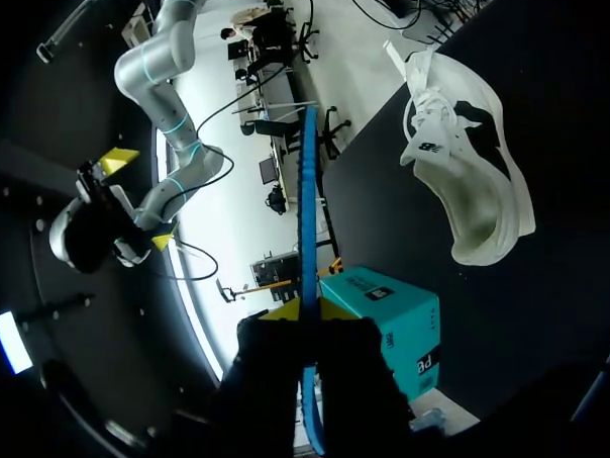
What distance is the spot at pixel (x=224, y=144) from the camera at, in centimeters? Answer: About 297.8 centimeters from the camera.
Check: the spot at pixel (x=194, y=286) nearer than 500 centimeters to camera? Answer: Yep
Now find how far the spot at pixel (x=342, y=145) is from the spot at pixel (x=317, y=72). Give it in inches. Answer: roughly 45.6 inches
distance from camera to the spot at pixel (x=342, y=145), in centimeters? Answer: The camera is 234.8 centimeters from the spot at pixel (x=342, y=145).
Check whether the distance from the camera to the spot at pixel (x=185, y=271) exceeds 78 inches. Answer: Yep
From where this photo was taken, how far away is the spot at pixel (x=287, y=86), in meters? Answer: Roughly 3.090 meters from the viewpoint.
